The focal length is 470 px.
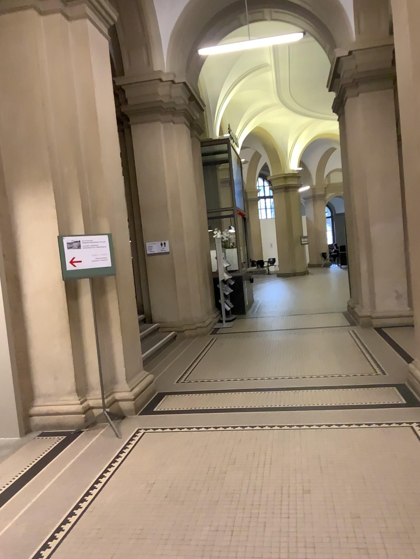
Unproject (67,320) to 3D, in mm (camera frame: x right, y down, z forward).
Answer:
(-1371, 414, 4461)

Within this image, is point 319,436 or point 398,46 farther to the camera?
point 398,46

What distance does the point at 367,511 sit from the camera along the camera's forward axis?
2.62m

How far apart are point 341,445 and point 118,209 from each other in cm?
309

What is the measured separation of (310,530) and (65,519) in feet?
4.79

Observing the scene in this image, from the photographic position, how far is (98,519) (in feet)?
9.16

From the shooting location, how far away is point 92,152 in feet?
15.3

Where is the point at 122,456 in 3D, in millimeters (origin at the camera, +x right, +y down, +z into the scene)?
(-685, 1386, 3607)

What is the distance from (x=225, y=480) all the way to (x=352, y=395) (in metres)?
1.88

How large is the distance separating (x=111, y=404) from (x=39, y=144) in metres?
2.59

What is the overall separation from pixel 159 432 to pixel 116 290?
4.82 ft

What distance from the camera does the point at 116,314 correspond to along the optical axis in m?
4.62

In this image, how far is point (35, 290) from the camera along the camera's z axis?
14.4 ft

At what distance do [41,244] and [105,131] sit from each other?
138 centimetres

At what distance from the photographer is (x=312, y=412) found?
13.6ft

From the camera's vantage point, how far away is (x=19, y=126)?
14.4 feet

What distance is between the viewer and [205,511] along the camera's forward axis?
2.78m

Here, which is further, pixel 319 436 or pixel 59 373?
pixel 59 373

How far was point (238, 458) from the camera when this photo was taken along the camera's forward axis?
11.2 feet

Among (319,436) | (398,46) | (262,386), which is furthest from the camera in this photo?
(262,386)

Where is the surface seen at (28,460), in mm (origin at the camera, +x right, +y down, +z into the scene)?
(-1462, 1468, 3729)

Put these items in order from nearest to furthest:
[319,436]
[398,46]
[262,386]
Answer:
[319,436], [398,46], [262,386]
